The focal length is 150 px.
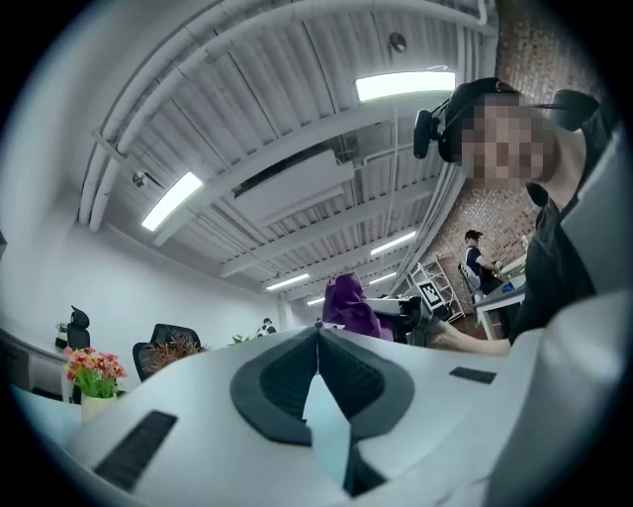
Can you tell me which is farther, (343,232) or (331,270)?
(331,270)

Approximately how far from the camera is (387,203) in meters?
2.903

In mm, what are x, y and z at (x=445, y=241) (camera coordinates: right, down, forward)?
(3750, -296, 3553)

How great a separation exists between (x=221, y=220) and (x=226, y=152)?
51.55 inches

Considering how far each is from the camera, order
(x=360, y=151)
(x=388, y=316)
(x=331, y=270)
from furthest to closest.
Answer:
(x=331, y=270), (x=360, y=151), (x=388, y=316)

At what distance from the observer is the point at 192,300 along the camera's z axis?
2.509 metres

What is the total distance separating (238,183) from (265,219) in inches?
29.47

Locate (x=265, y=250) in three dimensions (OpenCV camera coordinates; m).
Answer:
(-1.200, -0.029, 3.364)

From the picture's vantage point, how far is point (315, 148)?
1.810 metres

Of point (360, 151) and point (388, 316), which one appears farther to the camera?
point (360, 151)

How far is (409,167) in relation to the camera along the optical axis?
97.52 inches

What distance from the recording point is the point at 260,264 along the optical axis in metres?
4.072

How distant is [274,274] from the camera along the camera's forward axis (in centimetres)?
480.8

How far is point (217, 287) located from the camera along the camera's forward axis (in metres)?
3.261

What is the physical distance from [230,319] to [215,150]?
365.7cm

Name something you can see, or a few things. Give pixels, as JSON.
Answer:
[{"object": "cloth", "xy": [348, 304]}]

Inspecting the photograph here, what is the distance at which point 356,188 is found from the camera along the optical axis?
2.685 m

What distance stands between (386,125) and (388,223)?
76.89 inches
